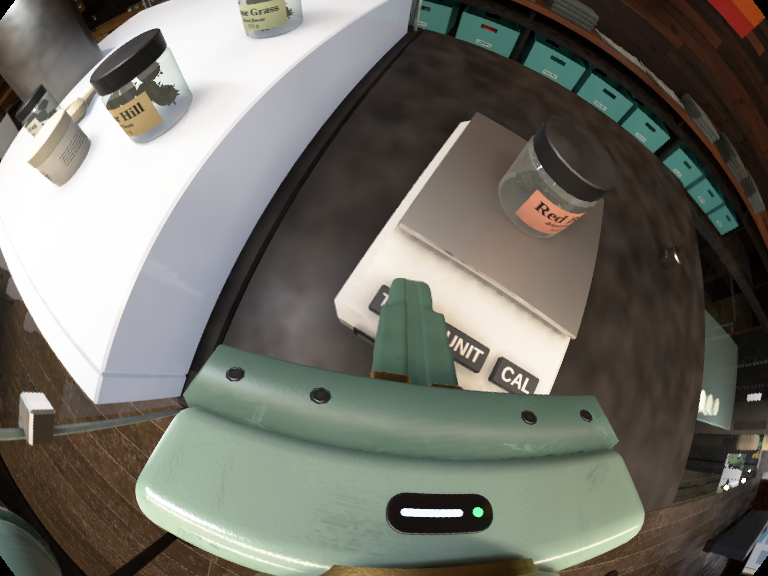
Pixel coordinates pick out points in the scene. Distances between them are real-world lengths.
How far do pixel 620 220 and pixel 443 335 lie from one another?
35.7cm

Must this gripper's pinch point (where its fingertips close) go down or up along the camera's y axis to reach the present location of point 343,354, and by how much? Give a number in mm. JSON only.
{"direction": "down", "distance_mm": 47}

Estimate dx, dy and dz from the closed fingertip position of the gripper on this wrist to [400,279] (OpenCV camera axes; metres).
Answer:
(-0.005, -0.008, -0.009)

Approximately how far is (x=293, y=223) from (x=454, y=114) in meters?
0.23

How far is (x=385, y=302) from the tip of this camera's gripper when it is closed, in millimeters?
22

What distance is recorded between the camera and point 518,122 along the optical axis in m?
0.30

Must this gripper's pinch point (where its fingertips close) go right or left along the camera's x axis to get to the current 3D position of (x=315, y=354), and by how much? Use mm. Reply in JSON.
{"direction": "left", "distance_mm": 65}

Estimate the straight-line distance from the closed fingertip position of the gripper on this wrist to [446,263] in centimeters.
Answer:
4.9

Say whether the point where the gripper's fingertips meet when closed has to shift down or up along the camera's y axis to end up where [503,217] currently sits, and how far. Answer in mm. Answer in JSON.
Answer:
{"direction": "up", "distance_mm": 54}

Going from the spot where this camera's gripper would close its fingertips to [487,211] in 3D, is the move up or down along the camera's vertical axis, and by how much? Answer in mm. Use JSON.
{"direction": "up", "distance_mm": 58}

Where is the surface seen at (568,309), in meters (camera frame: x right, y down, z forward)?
(0.131, 0.015, 0.171)

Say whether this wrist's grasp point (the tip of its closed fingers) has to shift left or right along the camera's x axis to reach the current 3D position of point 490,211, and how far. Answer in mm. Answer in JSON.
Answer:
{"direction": "right", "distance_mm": 62}

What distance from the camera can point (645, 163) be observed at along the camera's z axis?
0.33 metres

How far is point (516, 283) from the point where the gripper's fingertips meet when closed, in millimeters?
77

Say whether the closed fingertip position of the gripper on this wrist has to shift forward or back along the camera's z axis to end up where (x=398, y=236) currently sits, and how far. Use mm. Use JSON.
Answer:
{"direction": "forward", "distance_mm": 36}

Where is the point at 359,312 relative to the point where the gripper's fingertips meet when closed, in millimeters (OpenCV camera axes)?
(-28, 11, 21)

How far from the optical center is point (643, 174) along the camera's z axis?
32.0 centimetres

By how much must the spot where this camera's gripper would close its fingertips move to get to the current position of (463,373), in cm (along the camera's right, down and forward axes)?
(3.7, 5.0, 1.6)

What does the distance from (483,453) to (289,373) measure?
0.05m

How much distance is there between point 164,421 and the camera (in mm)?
1065
